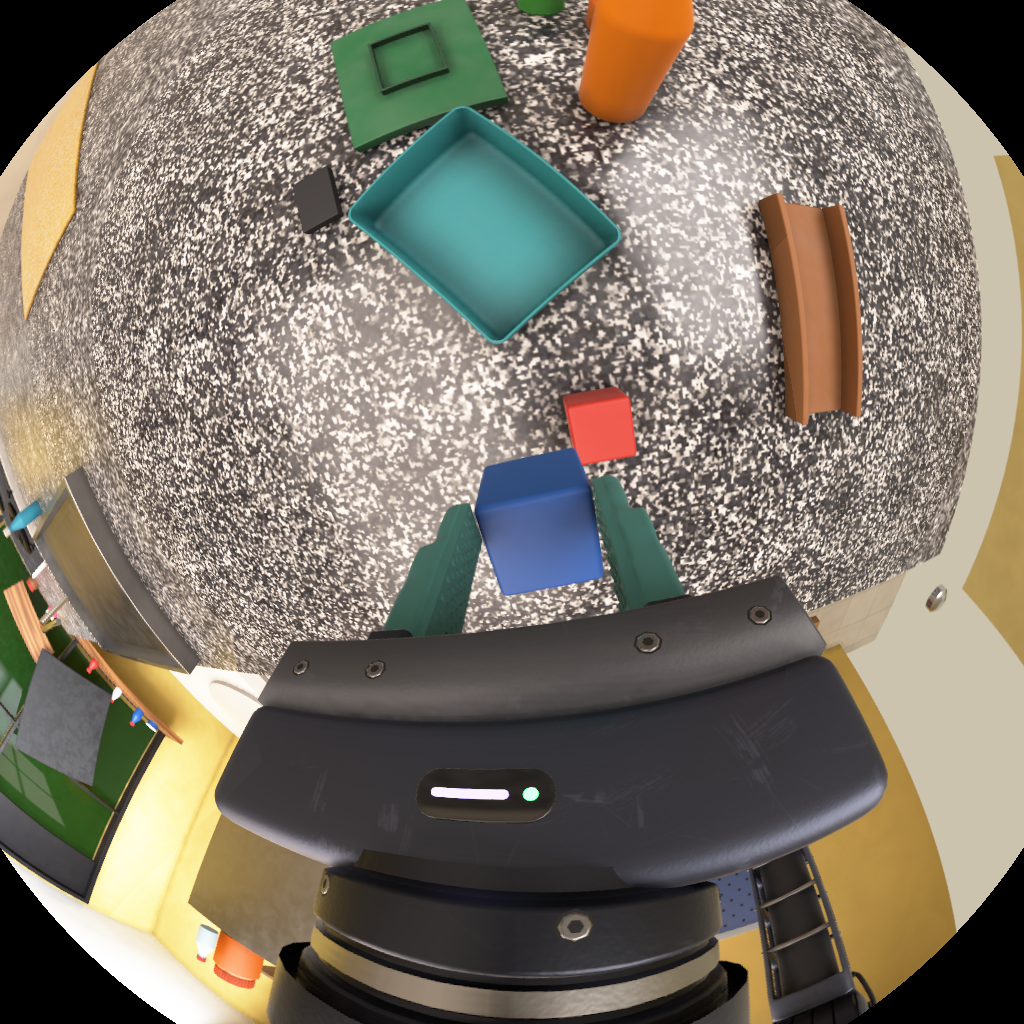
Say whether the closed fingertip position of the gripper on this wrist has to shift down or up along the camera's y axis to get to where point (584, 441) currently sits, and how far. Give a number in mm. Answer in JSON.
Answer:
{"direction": "up", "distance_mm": 55}

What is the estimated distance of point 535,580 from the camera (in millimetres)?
168

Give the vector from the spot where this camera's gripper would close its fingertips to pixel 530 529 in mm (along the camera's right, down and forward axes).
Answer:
(-2, 8, 2)

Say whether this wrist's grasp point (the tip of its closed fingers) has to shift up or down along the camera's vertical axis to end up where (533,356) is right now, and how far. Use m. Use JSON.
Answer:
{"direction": "up", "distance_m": 0.133}

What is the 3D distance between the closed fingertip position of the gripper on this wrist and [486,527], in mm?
21

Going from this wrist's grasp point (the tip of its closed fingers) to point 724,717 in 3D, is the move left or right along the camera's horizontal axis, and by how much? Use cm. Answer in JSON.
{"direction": "right", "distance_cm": 1.9}

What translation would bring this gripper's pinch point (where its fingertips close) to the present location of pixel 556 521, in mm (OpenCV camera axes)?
(9, 4, 0)

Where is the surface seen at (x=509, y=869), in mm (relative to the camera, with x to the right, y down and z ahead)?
(0, 38, 26)

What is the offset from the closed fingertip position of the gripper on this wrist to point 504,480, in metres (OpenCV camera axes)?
(-0.013, -0.014, 0.017)

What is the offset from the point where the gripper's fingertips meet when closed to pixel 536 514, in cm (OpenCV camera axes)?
(0.1, 0.1, -0.2)

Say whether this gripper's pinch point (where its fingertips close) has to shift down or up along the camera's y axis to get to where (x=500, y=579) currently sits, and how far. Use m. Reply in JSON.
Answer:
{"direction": "down", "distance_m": 0.032}

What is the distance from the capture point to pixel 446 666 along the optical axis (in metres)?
0.06

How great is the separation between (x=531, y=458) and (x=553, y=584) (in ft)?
0.21

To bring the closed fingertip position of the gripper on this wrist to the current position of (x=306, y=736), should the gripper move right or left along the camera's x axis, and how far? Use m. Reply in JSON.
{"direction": "left", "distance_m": 0.046}

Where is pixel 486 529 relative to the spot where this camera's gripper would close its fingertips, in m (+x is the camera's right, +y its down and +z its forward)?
(-0.020, 0.008, 0.002)

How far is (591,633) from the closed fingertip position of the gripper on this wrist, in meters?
0.10

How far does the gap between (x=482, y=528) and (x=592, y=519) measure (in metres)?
0.05

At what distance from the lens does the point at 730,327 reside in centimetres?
26.6

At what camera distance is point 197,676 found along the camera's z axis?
2.678 feet

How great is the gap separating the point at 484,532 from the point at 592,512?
1.81 inches
